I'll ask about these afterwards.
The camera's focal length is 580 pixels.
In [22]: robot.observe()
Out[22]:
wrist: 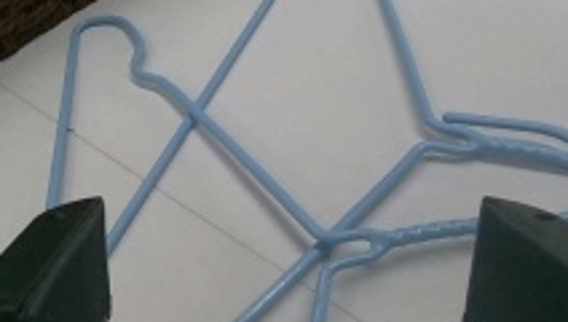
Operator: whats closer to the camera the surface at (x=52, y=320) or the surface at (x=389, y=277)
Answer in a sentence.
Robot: The surface at (x=52, y=320) is closer.
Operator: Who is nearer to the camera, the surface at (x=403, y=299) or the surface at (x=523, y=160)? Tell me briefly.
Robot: the surface at (x=403, y=299)
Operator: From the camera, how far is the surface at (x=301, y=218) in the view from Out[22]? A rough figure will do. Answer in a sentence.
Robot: Its depth is about 21 centimetres.
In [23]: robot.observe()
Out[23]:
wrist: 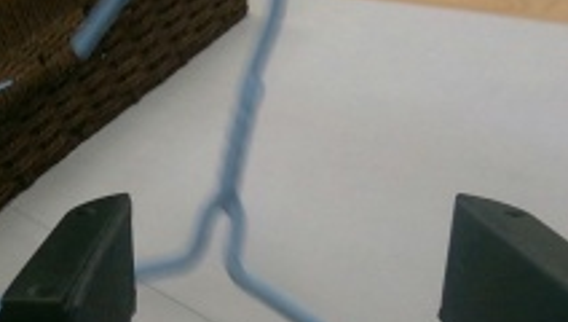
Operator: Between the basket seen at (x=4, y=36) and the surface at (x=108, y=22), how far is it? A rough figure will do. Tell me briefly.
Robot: Best guess: 7 centimetres.
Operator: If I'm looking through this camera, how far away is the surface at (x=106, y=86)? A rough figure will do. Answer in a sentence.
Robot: The camera is 39 centimetres from the surface at (x=106, y=86).
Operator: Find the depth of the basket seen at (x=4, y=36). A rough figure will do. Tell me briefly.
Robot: About 31 centimetres.
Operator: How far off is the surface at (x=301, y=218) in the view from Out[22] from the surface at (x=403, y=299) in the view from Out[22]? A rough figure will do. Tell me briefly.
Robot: Somewhere around 5 centimetres.
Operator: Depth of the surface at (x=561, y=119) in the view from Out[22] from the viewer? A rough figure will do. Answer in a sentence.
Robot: It's about 23 centimetres away.
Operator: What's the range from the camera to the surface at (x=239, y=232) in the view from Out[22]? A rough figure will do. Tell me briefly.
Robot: About 21 centimetres.
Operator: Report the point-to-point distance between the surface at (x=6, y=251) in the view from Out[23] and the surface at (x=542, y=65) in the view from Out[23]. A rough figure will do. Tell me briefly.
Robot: 33 centimetres or so.
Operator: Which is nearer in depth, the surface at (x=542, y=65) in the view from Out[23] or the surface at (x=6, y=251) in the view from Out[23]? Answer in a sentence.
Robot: The closer one is the surface at (x=6, y=251) in the view from Out[23].
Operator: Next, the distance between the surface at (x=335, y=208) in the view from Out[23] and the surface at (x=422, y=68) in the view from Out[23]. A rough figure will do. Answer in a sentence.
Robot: I'd say 13 centimetres.
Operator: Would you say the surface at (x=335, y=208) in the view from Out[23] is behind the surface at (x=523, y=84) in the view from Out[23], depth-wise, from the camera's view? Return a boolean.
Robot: False
